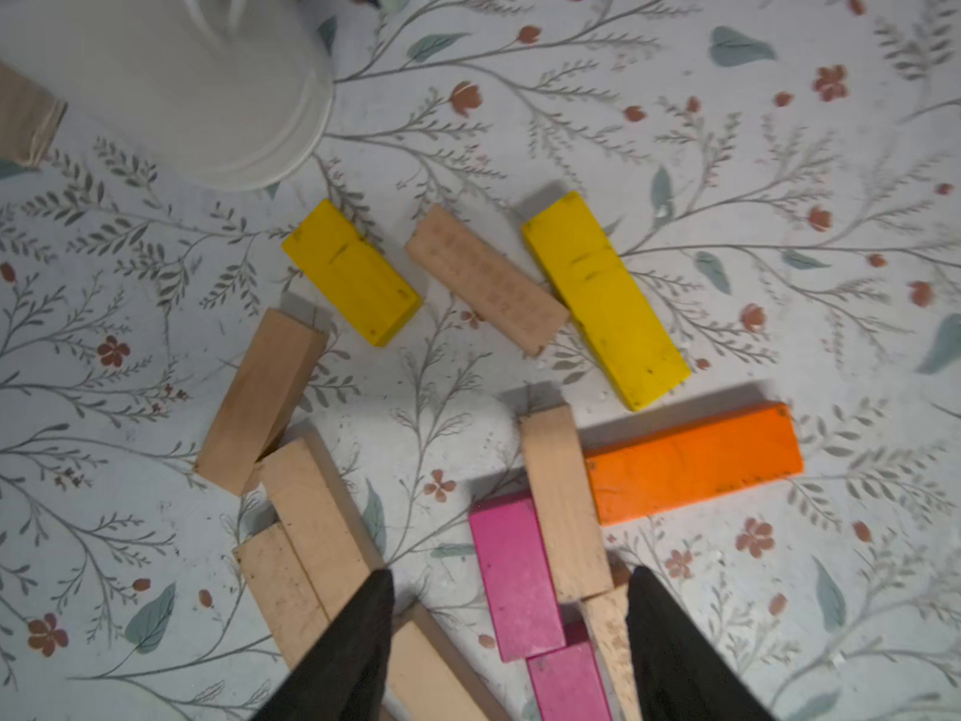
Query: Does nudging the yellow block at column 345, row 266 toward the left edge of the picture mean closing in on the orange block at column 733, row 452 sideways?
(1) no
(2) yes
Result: (1) no
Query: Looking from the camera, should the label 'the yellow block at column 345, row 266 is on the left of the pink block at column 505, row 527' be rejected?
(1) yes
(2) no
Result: (2) no
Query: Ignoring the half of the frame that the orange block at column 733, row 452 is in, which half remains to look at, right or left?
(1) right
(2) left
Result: (2) left
